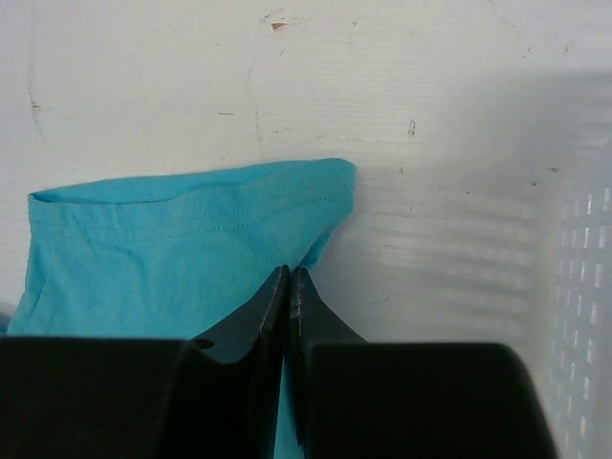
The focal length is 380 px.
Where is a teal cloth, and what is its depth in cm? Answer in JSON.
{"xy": [151, 257], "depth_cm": 18.3}
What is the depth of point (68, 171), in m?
0.194
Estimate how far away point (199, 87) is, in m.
0.184
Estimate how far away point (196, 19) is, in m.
0.184
